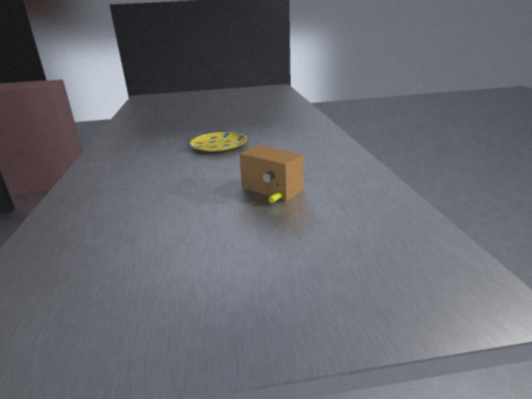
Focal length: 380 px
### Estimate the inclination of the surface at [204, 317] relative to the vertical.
90°

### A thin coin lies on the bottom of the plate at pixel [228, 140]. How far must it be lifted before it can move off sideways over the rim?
1.0 cm

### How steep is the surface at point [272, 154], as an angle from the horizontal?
0°

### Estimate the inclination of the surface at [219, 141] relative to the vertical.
89°

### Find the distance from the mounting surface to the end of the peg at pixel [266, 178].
1.6 cm

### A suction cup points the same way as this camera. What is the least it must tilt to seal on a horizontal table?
63°

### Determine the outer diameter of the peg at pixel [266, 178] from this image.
1.7 cm

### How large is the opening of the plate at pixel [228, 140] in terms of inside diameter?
14.9 cm

